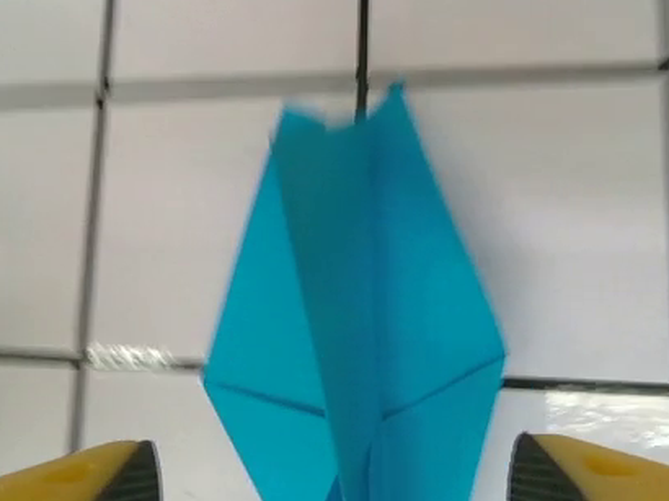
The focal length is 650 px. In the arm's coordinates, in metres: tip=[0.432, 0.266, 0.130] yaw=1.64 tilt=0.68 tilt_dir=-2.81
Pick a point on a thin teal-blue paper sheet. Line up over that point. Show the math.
Thin teal-blue paper sheet: pixel (356, 366)
Spot straight below the gripper: (406, 411)
Gap right in the image ≈ -0.014 m
Gap up in the image ≈ 0.013 m
Image right, in the arm's axes = (cos(yaw), sin(yaw)) = (cos(1.64), sin(1.64)) = (-0.069, 0.998)
Image up, in the arm's axes = (-sin(yaw), cos(yaw)) = (-0.998, -0.069)
Move = gap right × image right + gap up × image up = -0.014 × (-0.069, 0.998) + 0.013 × (-0.998, -0.069) = (-0.012, -0.015) m
Goal = tip + move = (0.432, 0.266) + (-0.012, -0.015) = (0.420, 0.251) m
Distance to move = √((-0.012)² + (-0.015)²) = 0.019 m
Already lined up (within 0.02 m)? 0.019 < 0.02, so yes
